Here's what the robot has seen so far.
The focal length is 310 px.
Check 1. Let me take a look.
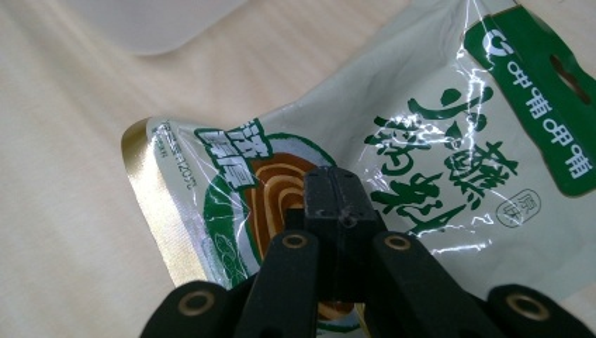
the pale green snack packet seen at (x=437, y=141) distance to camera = 0.098 m
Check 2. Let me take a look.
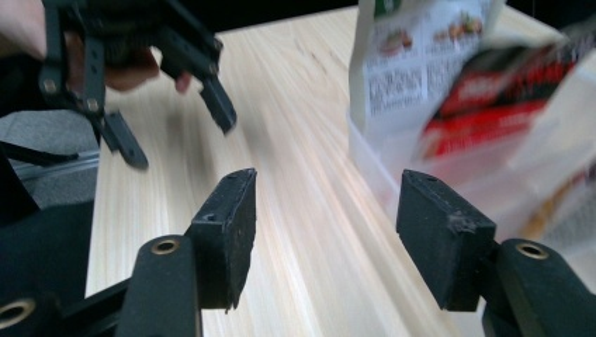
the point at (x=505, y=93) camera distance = 0.176 m
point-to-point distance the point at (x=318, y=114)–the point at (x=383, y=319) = 0.206 m
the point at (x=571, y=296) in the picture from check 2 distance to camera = 0.052 m
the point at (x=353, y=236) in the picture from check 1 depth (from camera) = 0.076 m
